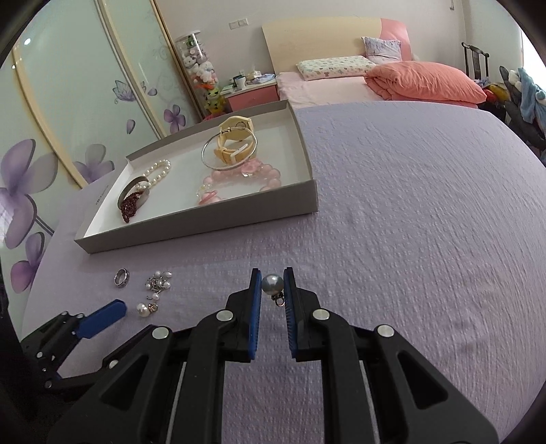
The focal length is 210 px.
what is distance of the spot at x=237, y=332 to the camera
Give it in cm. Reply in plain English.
7.3 cm.
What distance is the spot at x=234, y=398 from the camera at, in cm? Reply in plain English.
9.7 cm.
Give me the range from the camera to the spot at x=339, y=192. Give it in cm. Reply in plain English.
It's about 18.5 cm away.
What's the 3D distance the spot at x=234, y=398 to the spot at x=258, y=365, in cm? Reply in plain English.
Close to 2.9 cm.
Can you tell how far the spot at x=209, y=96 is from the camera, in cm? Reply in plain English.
169.6 cm from the camera.
